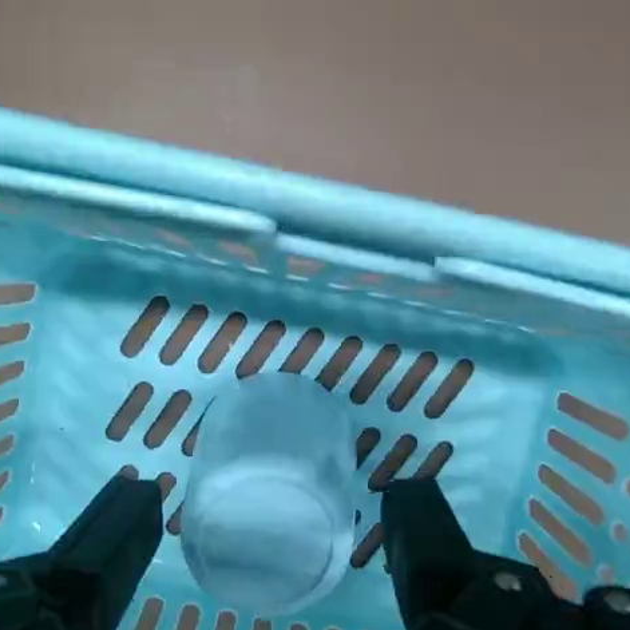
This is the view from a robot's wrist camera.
In this image, the depth of the cup is roughly 158 millimetres.
Measured across, the cup comes to 57 millimetres.
Measured point to point, the basket at pixel (319, 221) and the cup at pixel (269, 498) are 99 millimetres apart.
The camera sees the basket at a depth of 90 millimetres.
